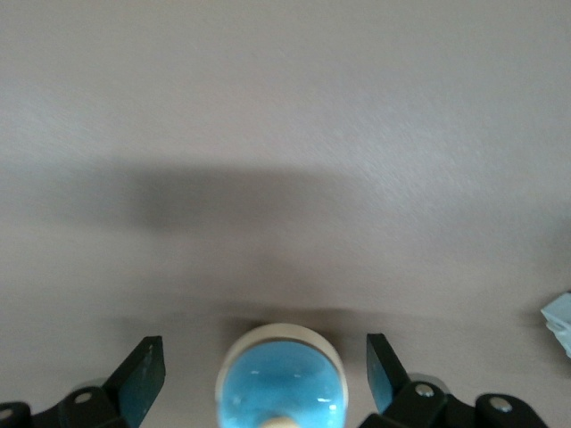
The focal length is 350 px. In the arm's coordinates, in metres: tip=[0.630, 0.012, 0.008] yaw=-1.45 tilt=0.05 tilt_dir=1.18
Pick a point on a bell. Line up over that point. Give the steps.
Bell: pixel (277, 378)
Spot straight below the gripper: (264, 341)
Offset right in the picture: about 0.007 m
Offset up in the picture: about -0.006 m
Picture right, in the arm's axes = (cos(yaw), sin(yaw)) = (cos(-1.45), sin(-1.45)) = (0.121, -0.993)
Picture up, in the arm's axes = (-sin(yaw), cos(yaw)) = (0.993, 0.121)
Move = offset right * picture right + offset up * picture up = 0.007 * (0.121, -0.993) + (-0.006) * (0.993, 0.121) = (-0.005, -0.008) m
Target = tip + move = (0.630, 0.012) + (-0.005, -0.008) = (0.625, 0.004) m
Distance to move = sqrt((-0.005)^2 + (-0.008)^2) = 0.009 m
Lined up before the move (within 0.02 m)? 0.009 < 0.02, so yes
